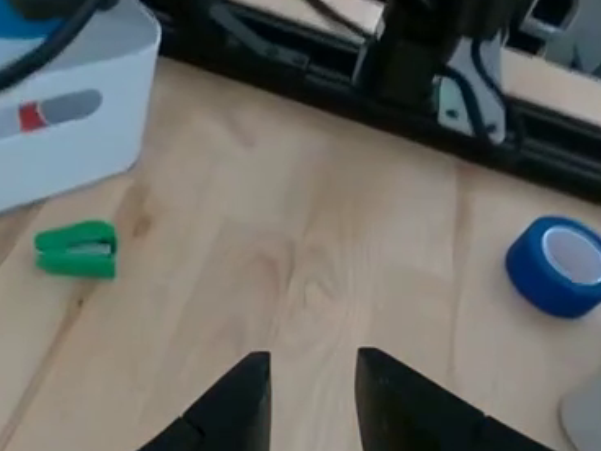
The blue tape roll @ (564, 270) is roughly 5.7 cm across.
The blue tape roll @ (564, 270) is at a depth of 30.3 cm.
